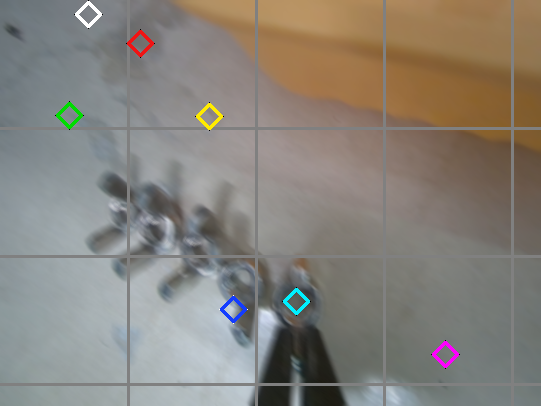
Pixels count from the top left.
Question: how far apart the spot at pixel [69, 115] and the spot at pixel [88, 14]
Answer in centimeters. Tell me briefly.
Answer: 5.2 cm or so.

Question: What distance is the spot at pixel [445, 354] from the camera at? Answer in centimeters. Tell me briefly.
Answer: 9.3 cm from the camera.

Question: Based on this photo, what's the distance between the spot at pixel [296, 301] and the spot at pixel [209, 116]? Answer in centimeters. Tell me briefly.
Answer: Around 9.1 cm.

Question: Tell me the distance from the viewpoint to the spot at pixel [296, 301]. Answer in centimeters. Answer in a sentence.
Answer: Its depth is about 11.0 cm.

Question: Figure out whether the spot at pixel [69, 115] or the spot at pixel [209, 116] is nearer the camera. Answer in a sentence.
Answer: The spot at pixel [209, 116] is the nearer one.

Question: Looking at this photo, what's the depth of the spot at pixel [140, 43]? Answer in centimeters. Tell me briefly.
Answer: Somewhere near 13.5 cm.

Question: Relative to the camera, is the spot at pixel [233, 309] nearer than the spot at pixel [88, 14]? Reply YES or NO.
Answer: YES.

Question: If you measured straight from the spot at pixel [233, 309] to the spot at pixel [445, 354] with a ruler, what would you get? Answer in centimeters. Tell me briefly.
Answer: Looks like 9.2 cm.

